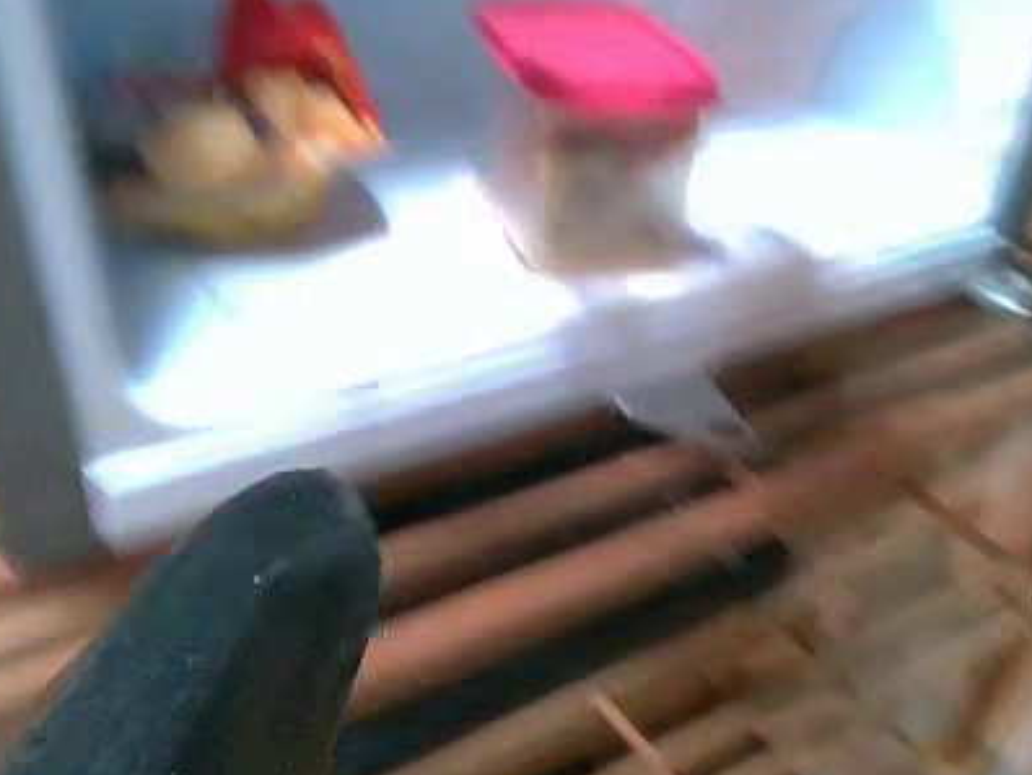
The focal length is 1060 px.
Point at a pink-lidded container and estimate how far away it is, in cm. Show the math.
Pixel: (613, 92)
Endpoints: (498, 140), (701, 120)
Apparent span = √((701 - 498)² + (140 - 120)²) = 204 px
Physical span ≈ 7.0 cm
Depth = focal length × physical span / apparent span = 1060 × 7.0 / 204 = 36.4 cm
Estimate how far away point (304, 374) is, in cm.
28.4
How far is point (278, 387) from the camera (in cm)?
27.8
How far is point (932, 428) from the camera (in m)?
0.453
